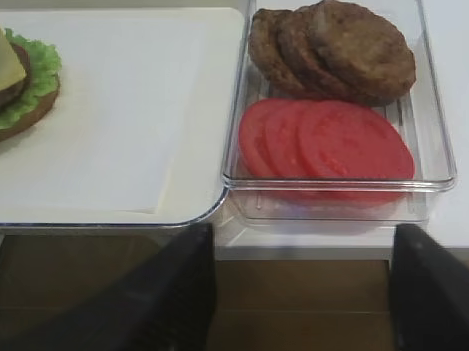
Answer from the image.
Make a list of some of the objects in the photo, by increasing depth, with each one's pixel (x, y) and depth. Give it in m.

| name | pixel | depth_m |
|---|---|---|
| red tomato slice | [254, 154] | 0.301 |
| red tomato slice | [280, 128] | 0.312 |
| red tomato slice | [337, 139] | 0.316 |
| brown meat patty | [296, 50] | 0.335 |
| brown meat patty | [263, 49] | 0.343 |

